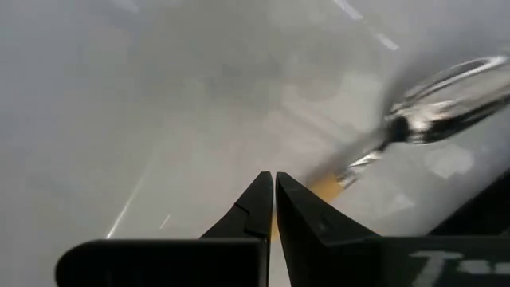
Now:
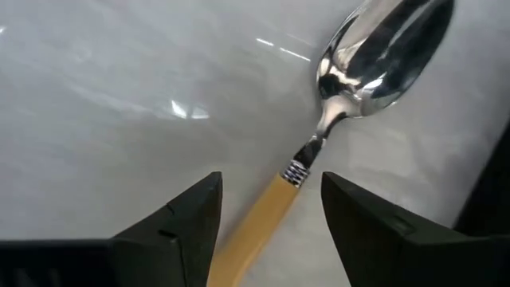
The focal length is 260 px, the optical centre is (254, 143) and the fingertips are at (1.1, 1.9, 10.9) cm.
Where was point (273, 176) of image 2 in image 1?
[329, 171]
